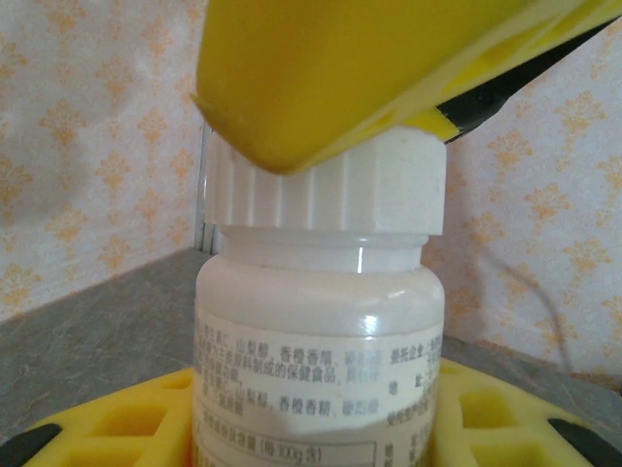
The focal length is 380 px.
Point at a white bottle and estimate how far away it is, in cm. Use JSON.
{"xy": [321, 305], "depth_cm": 5.3}
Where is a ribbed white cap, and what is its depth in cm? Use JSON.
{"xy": [383, 187], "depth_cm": 5.5}
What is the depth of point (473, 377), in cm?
7.4
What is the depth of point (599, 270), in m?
0.537
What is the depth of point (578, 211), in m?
0.531
